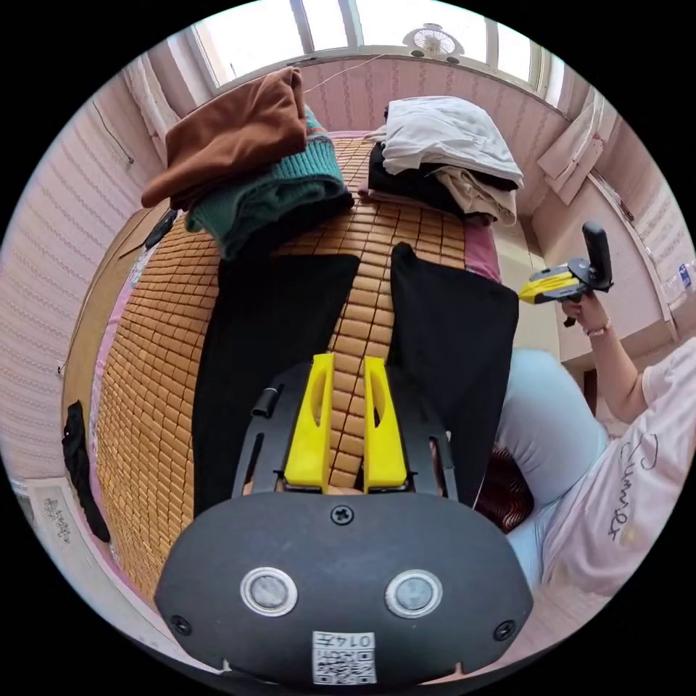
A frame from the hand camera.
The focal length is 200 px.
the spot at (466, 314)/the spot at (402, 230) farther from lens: The spot at (402, 230)
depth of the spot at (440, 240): 37 centimeters
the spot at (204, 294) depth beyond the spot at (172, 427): 7 centimeters
